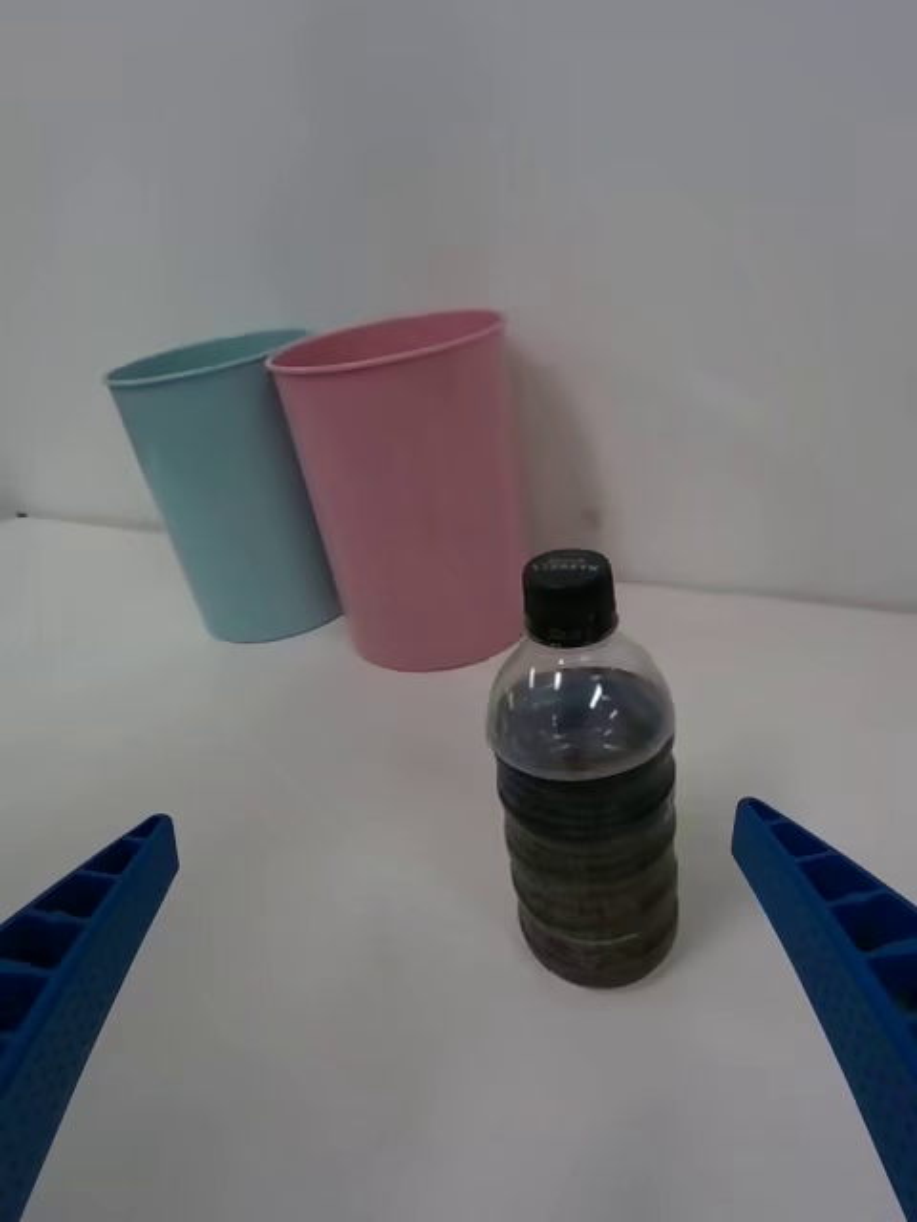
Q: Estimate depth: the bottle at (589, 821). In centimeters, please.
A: 26.3cm
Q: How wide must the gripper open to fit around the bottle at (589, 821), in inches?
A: 2.5in
